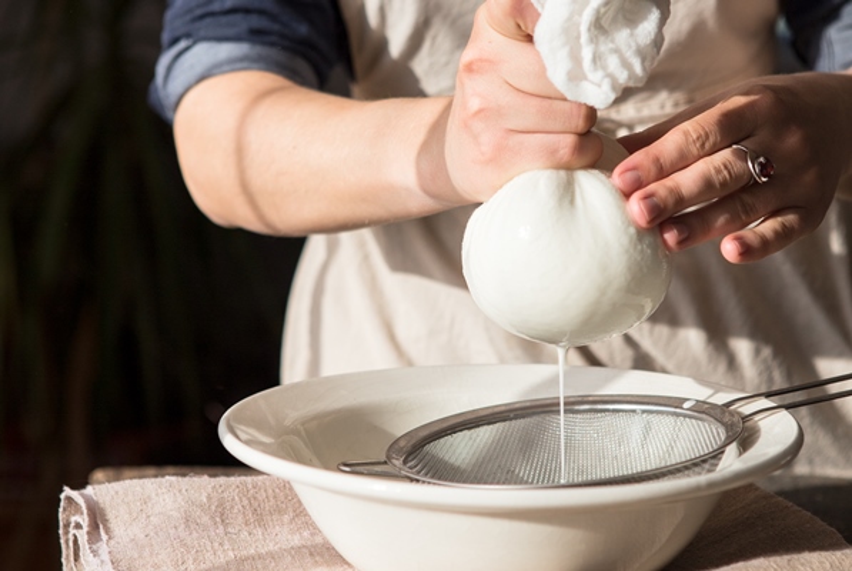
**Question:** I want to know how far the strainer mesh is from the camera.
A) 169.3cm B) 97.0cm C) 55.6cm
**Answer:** B) 97.0cm

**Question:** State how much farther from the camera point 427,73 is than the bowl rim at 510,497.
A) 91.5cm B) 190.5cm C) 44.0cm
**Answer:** C) 44.0cm

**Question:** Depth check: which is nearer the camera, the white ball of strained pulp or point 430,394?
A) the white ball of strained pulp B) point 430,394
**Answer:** A) the white ball of strained pulp

